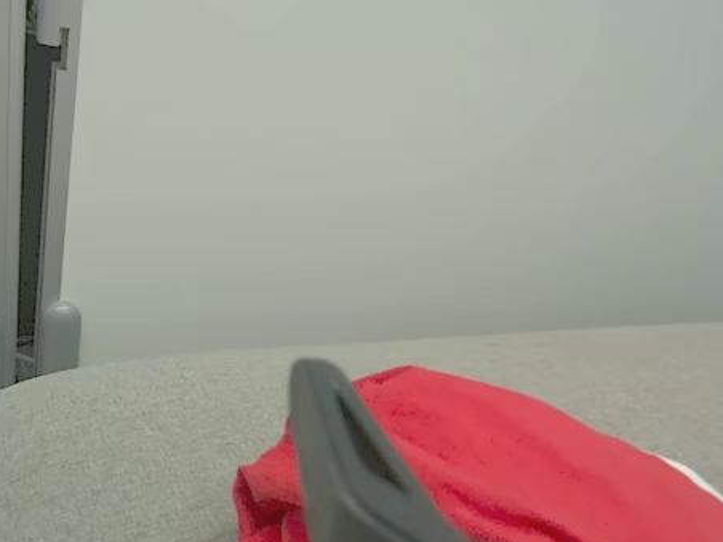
| closest between the spot at x=239, y=403 and the spot at x=597, y=376 | the spot at x=239, y=403 |
| closest between the spot at x=491, y=245 and the spot at x=539, y=522 | the spot at x=539, y=522 |
| closest between the spot at x=605, y=88 and the spot at x=576, y=346 | the spot at x=576, y=346 |
| the spot at x=538, y=250 camera distance | 102.8 centimeters |
| true distance the spot at x=538, y=250 to the spot at x=491, y=245 | 7.3 centimeters |
| Euclidean distance the spot at x=539, y=522 to the spot at x=239, y=403 | 22.2 centimeters |
